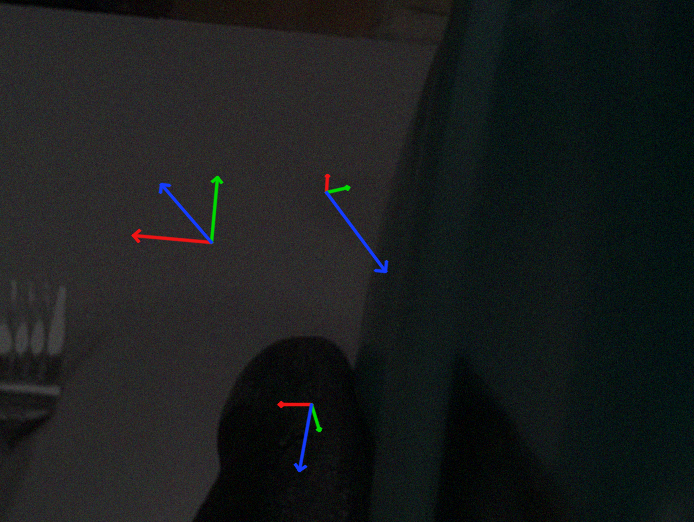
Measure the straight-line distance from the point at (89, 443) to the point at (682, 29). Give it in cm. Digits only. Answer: 21.1
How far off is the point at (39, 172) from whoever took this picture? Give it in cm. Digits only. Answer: 43.1
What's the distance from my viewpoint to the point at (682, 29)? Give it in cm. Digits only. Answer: 18.3
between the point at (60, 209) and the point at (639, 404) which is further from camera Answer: point at (60, 209)
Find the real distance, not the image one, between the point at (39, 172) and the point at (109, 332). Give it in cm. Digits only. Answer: 15.0
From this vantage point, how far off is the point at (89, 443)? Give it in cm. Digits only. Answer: 27.1
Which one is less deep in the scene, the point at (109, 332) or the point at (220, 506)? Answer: point at (220, 506)
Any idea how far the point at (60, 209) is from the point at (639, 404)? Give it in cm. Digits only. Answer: 29.4
